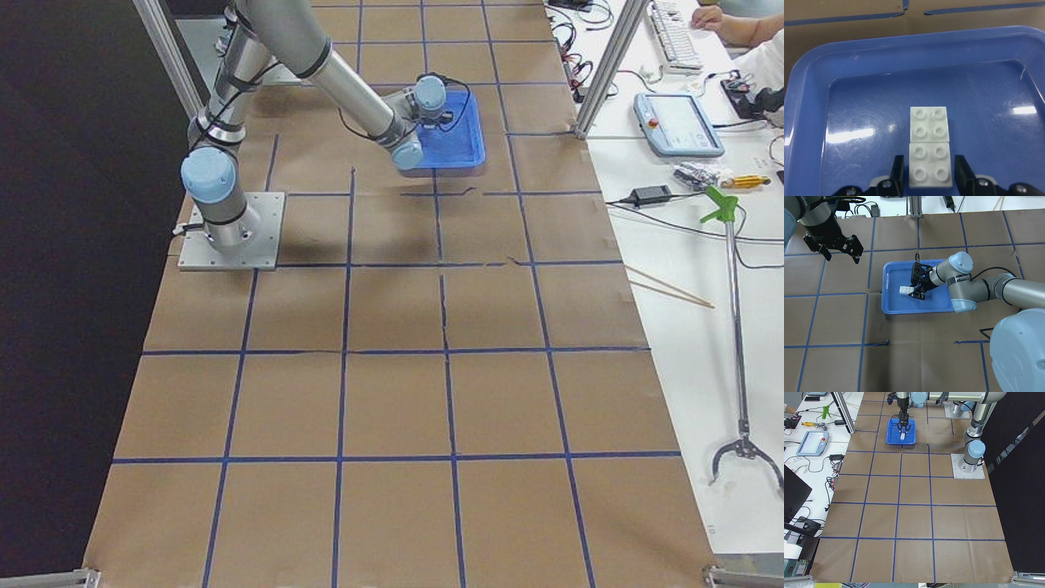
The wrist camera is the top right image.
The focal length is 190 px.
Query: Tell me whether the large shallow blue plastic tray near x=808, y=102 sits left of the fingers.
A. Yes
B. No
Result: A
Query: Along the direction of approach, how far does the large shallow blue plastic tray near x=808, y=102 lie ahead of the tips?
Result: 0.7 in
